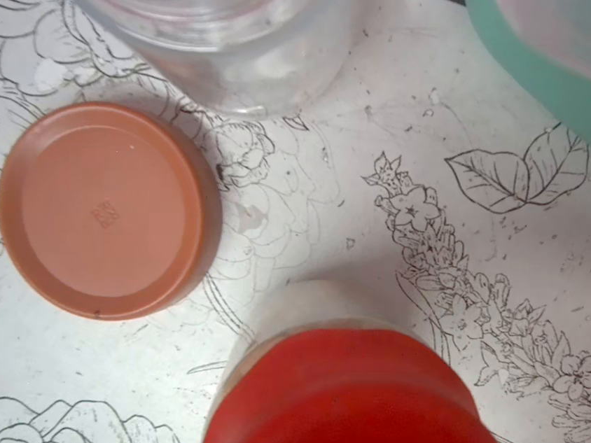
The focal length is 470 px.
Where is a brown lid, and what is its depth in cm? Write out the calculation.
Pixel: (109, 196)
Opposite edges: (70, 311), (145, 116)
Apparent span = √((145 - 70)² + (311 - 116)²) = 209 px
Real span ≈ 7.9 cm
Distance = focal length · real span / apparent span = 470 · 7.9 / 209 = 17.8 cm
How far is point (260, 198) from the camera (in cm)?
20.9
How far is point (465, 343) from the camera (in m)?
0.222
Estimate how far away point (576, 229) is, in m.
0.218
